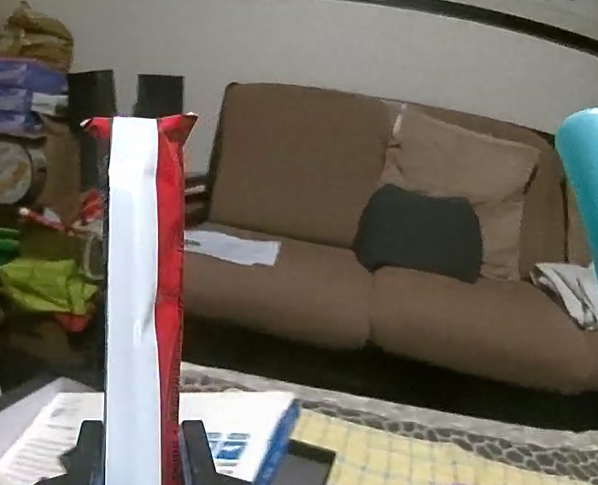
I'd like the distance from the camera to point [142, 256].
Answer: 0.3 ft
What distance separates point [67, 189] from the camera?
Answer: 5.9 ft
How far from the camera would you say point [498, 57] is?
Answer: 6.0 ft
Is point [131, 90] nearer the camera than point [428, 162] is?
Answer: No
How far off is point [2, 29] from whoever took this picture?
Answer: 5.7 ft
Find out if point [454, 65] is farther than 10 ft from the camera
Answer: No
